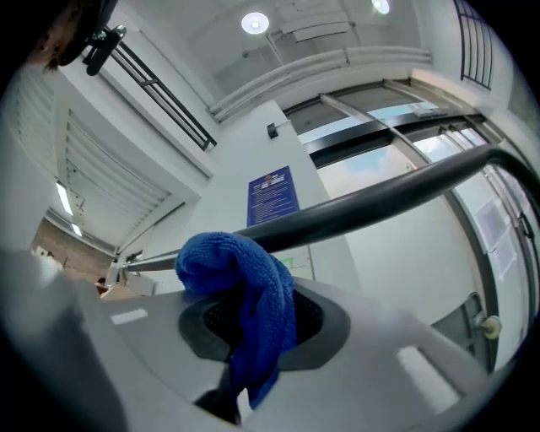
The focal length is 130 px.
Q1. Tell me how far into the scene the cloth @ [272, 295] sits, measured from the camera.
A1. roughly 2.7 inches

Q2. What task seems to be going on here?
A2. Probably wiping equipment with a cloth.

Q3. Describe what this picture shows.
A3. A wide-angle view from low down shows a blue cloth in front of a grey piece of equipment with a dark curved bar, inside a bright white room with tall windows and a blue sign on the wall.

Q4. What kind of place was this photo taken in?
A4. It is a tall indoor space with white walls, large windows and a railed upper level.

